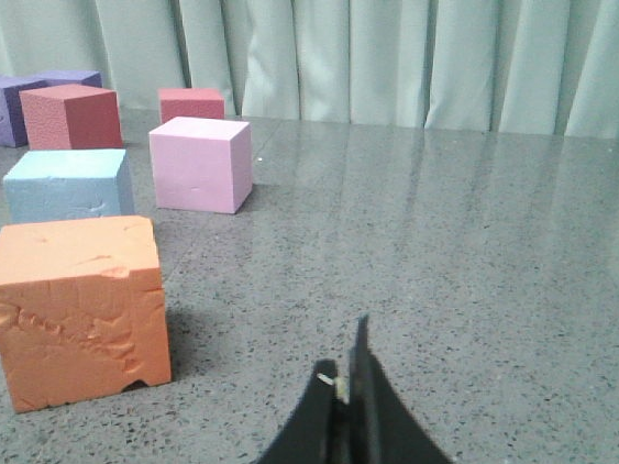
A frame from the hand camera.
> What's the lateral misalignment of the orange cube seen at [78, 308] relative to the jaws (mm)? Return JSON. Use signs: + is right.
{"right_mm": -106}
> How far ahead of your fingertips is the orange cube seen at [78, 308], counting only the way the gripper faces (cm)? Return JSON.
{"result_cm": 9.5}
